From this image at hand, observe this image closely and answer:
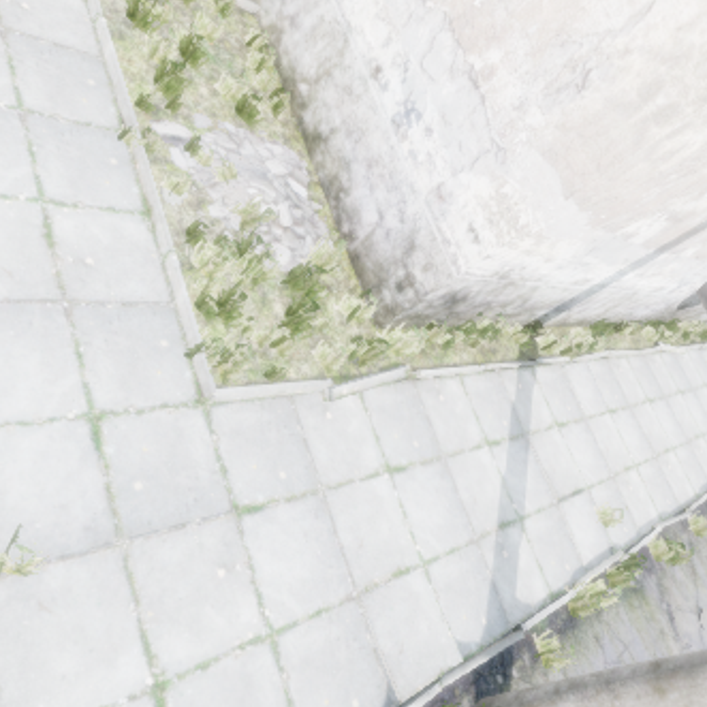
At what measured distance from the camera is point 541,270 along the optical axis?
8.52 m

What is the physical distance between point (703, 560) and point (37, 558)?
11.0m

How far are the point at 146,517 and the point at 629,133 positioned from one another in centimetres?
540

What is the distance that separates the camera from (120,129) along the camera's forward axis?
23.4 feet

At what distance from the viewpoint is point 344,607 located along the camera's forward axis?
20.9ft

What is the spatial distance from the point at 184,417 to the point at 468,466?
3796 mm

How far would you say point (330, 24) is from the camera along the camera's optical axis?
28.9ft

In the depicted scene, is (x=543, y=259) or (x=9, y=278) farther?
(x=543, y=259)

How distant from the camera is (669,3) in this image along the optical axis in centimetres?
582

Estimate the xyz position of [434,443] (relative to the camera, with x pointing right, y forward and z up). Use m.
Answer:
(1.02, 8.23, -1.03)

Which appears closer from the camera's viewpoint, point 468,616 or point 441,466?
point 468,616

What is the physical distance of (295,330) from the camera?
7350 mm

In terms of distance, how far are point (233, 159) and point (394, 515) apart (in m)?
4.44

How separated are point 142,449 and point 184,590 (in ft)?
3.73

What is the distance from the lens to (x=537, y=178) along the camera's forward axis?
22.5ft

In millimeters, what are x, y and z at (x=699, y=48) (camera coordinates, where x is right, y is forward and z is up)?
(3126, 5664, 2760)

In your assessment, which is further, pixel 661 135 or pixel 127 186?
pixel 127 186

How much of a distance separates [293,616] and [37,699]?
6.58ft

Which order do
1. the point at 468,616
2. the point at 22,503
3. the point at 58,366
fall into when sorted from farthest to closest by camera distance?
the point at 468,616
the point at 58,366
the point at 22,503

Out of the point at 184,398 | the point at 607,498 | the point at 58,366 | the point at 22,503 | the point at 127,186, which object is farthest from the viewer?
the point at 607,498

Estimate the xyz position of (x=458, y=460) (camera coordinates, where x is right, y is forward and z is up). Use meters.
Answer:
(1.32, 8.38, -1.26)

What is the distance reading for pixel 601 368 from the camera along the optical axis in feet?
40.9

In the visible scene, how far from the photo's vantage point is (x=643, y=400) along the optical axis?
517 inches
